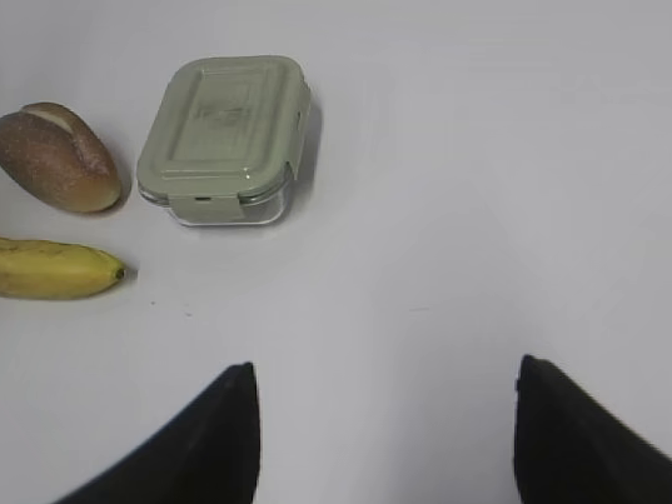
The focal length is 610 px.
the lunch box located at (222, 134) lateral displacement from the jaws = left by 105 mm
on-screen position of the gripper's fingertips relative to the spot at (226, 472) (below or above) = above
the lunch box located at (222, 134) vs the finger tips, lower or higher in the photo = higher
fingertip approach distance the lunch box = 324 mm
